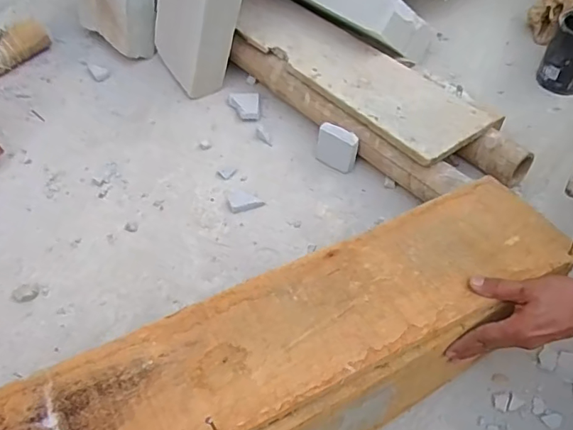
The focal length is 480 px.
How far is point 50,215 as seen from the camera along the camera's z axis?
3.034ft

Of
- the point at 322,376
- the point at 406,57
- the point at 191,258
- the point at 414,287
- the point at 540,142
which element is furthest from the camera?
the point at 406,57

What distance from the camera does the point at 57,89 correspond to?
118.2 cm

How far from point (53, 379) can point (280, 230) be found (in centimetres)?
47.3

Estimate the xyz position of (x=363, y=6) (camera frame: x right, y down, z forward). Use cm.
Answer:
(14.7, -38.4, 98.2)

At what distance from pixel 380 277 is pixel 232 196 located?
0.439 m

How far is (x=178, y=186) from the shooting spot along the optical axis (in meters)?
0.948

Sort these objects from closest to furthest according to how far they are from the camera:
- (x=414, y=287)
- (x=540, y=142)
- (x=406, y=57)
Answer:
(x=414, y=287) < (x=540, y=142) < (x=406, y=57)

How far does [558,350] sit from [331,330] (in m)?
0.387

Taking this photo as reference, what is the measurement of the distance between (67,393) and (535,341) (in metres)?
0.492

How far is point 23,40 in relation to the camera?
1.229 m

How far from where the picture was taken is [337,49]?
103.9 centimetres

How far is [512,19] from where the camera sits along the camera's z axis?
1208 mm

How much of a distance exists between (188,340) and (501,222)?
0.412 m

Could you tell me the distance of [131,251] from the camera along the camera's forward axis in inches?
33.93

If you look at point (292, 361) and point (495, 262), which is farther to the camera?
point (495, 262)

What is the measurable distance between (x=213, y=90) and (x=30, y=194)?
17.19 inches

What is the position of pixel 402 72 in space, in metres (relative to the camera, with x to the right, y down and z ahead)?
(0.225, -0.267, 0.980)

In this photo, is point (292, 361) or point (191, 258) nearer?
point (292, 361)

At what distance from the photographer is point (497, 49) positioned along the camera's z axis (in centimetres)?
116.1

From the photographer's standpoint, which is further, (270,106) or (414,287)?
(270,106)

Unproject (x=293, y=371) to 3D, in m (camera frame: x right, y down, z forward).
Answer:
(0.008, 0.163, 0.482)

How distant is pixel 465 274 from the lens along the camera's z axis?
0.558 meters
